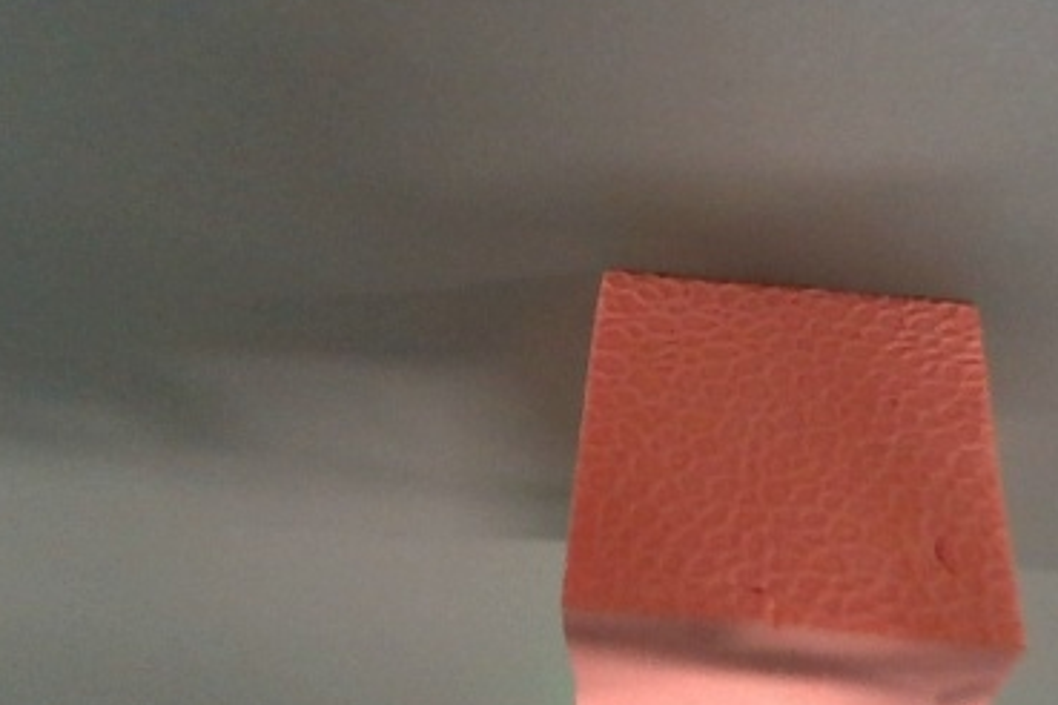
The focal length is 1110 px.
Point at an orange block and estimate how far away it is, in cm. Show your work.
Position in the image: (789, 580)
Edge pixels: (572, 532), (1012, 572)
Size in the image = √((1012 − 572)² + (572 − 532)²) = 442 px
Real size ≈ 5.7 cm
Depth = focal length × real size / size in the image = 1110 × 5.7 / 442 = 14.3 cm
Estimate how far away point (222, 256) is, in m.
0.181
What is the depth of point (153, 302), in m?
0.191
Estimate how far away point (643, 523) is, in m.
0.144
